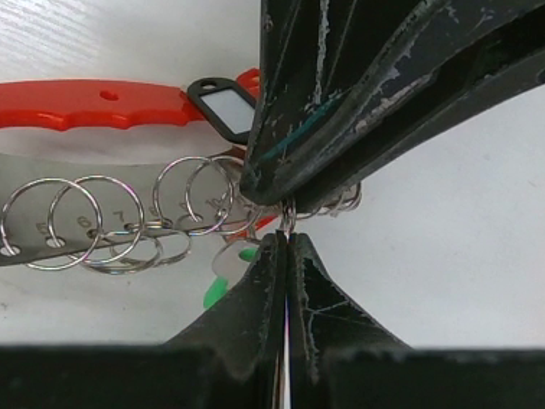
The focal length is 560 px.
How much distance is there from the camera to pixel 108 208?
15.0 cm

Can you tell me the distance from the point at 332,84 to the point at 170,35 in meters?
0.122

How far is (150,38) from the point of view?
0.739ft

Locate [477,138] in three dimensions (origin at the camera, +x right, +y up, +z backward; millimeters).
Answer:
(118, 38, -316)

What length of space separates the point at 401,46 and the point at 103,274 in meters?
0.161

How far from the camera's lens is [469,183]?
0.316 m

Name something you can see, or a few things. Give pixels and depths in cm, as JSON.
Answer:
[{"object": "red handle", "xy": [51, 107], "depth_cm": 17.4}]

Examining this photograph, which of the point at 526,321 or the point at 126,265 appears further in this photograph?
the point at 526,321

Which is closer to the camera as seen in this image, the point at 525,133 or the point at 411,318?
the point at 411,318

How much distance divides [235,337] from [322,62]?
0.071 meters

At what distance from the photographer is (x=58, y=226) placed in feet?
0.474

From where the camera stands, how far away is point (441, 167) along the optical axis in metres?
0.305

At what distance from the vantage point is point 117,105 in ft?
0.620

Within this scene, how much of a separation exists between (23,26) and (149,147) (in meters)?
0.063

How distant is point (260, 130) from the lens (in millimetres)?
148

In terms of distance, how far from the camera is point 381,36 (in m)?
0.118

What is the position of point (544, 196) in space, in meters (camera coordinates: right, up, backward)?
(0.172, 0.005, -0.348)

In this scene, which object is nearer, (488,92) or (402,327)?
(488,92)
